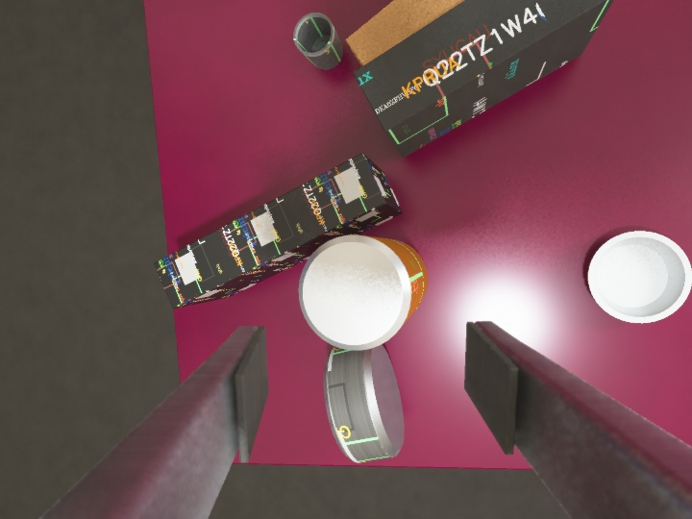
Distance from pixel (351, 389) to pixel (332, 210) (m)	0.12 m
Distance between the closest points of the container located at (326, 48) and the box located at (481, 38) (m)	0.05 m
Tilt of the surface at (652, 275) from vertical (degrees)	90°
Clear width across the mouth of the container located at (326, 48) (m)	0.03 m
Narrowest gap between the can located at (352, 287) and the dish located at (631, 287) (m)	0.11 m
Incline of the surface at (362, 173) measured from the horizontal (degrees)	0°
